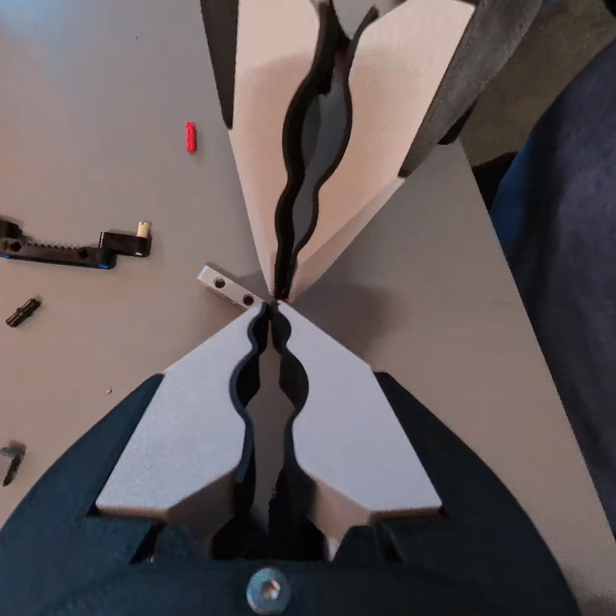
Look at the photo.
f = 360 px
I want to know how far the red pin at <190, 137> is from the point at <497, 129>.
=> 1.216 meters
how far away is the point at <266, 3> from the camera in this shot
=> 0.108 meters
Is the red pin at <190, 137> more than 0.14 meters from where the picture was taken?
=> yes
